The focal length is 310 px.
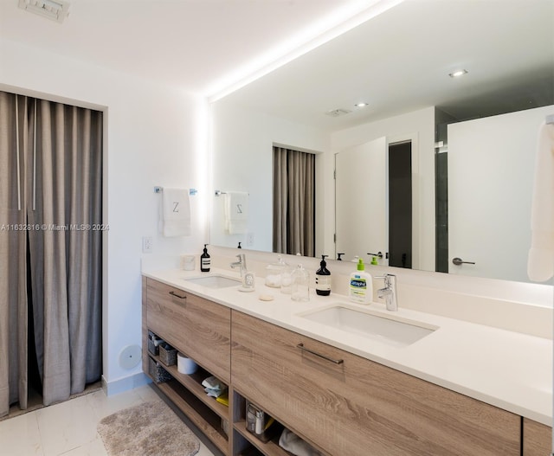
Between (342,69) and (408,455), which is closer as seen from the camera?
(408,455)

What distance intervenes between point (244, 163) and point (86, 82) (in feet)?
3.81

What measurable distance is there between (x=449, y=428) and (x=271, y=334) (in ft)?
2.16

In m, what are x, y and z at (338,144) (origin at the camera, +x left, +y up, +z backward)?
(-0.34, 0.46, -1.71)

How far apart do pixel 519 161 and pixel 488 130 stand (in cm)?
17

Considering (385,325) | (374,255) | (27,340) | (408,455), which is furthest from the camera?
(27,340)

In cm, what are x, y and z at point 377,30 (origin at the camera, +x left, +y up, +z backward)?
(-48, 94, -146)

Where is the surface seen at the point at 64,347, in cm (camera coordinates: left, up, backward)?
(143, -81, -207)

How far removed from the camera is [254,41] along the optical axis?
5.91ft

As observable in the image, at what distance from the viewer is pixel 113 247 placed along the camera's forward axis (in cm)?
215

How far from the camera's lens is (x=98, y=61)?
6.64 ft

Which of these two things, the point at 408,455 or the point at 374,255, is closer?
the point at 408,455

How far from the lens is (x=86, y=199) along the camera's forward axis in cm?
220

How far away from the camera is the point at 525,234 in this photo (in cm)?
109

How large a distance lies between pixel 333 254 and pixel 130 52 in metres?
1.75

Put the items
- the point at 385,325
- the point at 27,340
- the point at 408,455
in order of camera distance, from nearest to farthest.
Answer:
the point at 408,455 → the point at 385,325 → the point at 27,340

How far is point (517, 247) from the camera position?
111 cm

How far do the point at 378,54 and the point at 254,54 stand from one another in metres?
0.82

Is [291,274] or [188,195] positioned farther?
[188,195]

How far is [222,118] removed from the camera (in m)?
2.51

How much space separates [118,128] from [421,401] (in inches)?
91.4

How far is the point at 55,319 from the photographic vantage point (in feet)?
6.73

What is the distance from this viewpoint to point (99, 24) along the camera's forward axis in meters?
1.64
